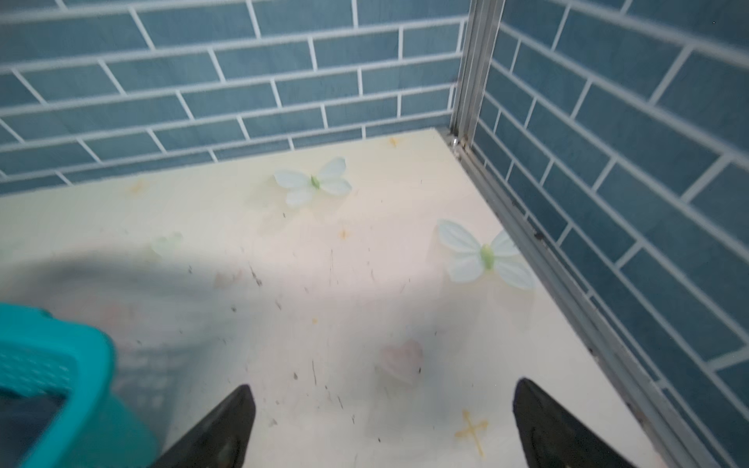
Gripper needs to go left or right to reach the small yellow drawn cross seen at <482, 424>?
right
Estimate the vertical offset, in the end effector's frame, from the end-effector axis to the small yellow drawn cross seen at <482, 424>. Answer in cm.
down 11.0cm
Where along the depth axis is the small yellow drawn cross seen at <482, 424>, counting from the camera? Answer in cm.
19.2cm
